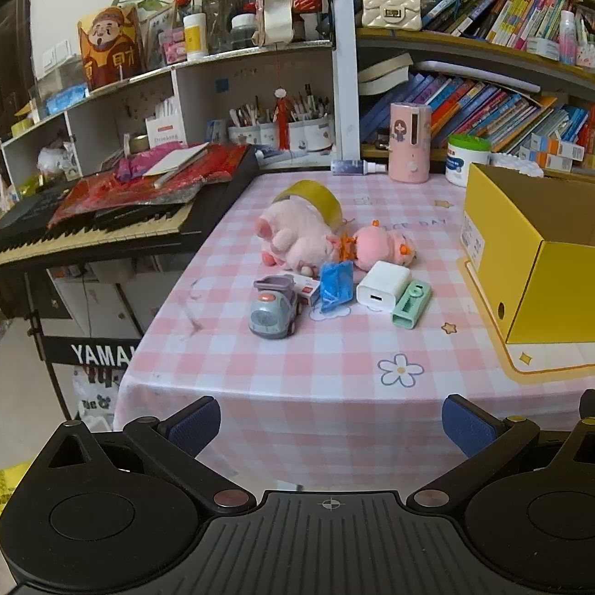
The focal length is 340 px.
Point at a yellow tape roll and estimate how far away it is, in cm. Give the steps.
Location: (312, 191)
Endpoints: (287, 188), (341, 214)
Size in the image = sqrt((341 - 287)**2 + (214 - 188)**2) = 60 px
True size ~ 7.7 cm
Distance from the camera = focal length * true size / size in the image = 340 * 7.7 / 60 = 43.6 cm
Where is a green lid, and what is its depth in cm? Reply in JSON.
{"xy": [472, 143], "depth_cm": 58.2}
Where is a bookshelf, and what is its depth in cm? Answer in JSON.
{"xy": [492, 54], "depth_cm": 56.6}
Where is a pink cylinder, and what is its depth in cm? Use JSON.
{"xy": [408, 166], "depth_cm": 62.7}
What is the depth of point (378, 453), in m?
0.313
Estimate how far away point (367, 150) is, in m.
0.706
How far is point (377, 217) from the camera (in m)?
0.528
